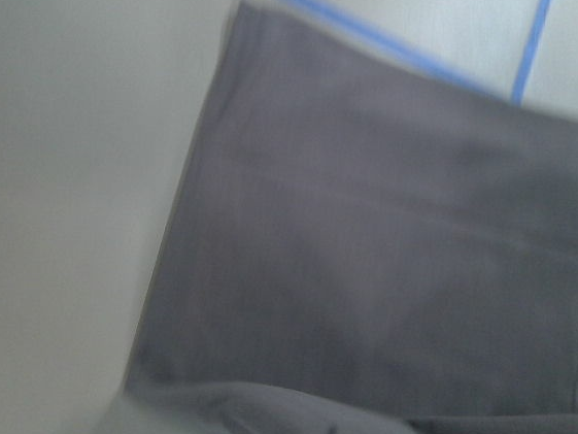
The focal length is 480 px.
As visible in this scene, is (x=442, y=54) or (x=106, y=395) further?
(x=442, y=54)

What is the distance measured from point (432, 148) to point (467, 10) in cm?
11.5

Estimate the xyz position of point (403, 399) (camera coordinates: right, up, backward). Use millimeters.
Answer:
(82, -131, -346)

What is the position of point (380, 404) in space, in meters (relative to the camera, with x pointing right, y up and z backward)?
(0.065, -0.133, -0.343)

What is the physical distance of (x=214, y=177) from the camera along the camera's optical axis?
33.6 cm

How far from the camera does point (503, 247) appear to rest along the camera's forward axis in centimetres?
36.8

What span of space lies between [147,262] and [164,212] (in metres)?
0.035

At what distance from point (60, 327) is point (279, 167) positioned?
0.181m

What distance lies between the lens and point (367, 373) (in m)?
0.343

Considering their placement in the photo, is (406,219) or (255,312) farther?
(406,219)

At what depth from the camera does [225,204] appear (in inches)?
13.23

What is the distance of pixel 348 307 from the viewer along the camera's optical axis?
34.2 cm

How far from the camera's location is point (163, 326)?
0.324 metres

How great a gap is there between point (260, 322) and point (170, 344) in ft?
0.203

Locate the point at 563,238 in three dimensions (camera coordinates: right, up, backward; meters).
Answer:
(0.216, -0.017, -0.377)

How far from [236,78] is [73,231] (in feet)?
0.500

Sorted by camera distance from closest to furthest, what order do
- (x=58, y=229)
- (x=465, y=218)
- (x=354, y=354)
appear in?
(x=58, y=229) → (x=354, y=354) → (x=465, y=218)

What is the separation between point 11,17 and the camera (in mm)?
315

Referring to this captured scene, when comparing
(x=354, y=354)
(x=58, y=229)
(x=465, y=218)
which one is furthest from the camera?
(x=465, y=218)

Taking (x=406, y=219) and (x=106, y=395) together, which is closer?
(x=106, y=395)

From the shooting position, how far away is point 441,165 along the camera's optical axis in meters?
0.363

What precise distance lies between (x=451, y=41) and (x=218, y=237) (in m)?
0.233

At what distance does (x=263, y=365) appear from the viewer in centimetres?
33.2
